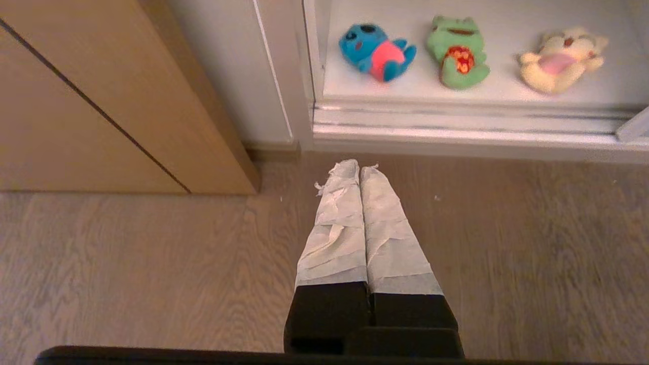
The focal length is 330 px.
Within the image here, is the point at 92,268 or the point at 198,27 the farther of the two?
the point at 92,268

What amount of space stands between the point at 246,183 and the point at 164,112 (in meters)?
0.271

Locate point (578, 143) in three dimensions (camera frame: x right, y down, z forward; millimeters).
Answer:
(580, -101, 740)

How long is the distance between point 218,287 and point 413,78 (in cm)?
67.1

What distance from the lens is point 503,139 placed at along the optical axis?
29.55 inches

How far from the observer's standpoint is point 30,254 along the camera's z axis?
76.6 centimetres

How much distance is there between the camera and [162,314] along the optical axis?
0.703m

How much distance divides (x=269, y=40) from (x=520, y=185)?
2.157 feet

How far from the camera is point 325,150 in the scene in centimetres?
83.8

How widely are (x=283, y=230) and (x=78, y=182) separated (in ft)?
1.535

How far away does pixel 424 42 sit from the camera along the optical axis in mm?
857

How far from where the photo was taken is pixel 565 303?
2.205 ft

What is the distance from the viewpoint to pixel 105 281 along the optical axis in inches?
28.91

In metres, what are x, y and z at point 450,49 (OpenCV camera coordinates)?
(0.294, -0.322, 0.760)

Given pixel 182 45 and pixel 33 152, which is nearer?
pixel 182 45

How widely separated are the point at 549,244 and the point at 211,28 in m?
0.795

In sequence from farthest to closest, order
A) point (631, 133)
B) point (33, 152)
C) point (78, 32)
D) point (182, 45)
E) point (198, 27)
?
point (631, 133)
point (33, 152)
point (198, 27)
point (182, 45)
point (78, 32)

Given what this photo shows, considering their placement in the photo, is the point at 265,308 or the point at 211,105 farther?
the point at 265,308

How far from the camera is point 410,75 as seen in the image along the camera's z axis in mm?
816

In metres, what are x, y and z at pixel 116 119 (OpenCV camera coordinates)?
(-0.311, -0.102, 0.490)

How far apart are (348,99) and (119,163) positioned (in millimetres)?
514

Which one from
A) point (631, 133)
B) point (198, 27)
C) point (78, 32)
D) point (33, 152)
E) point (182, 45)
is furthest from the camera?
point (631, 133)

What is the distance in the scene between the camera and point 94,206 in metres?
0.806
